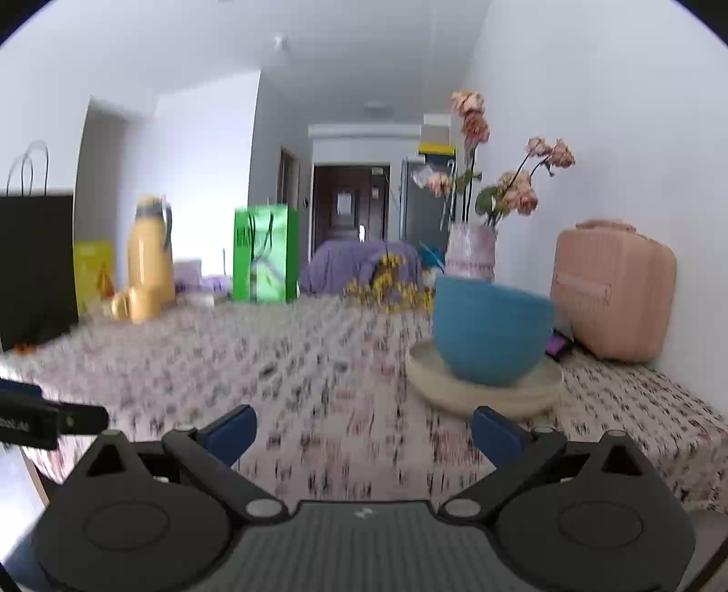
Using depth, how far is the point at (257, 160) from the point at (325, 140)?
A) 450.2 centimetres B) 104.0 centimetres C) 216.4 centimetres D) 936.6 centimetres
C)

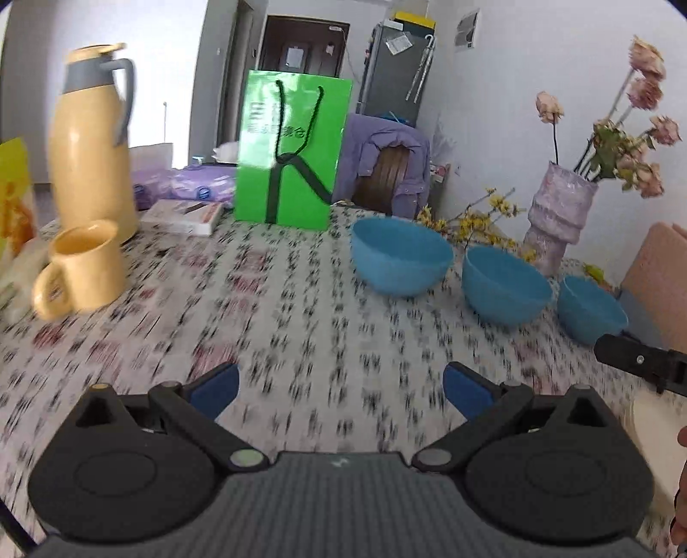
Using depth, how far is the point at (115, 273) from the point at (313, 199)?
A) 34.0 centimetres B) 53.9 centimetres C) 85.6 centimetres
A)

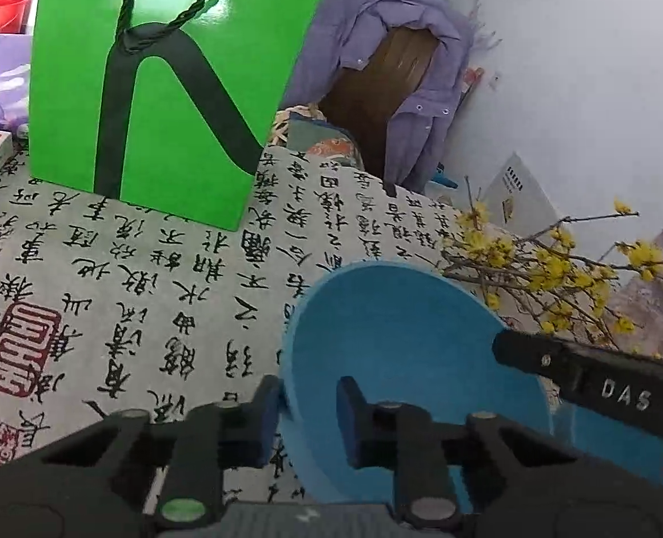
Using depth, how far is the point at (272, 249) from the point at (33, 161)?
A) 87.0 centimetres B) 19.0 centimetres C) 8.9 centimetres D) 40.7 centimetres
B)

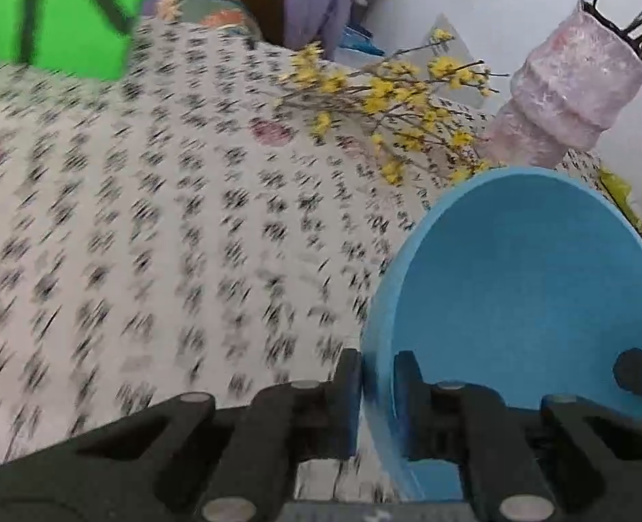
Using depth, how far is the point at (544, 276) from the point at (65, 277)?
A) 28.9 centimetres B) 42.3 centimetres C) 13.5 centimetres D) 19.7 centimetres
A)

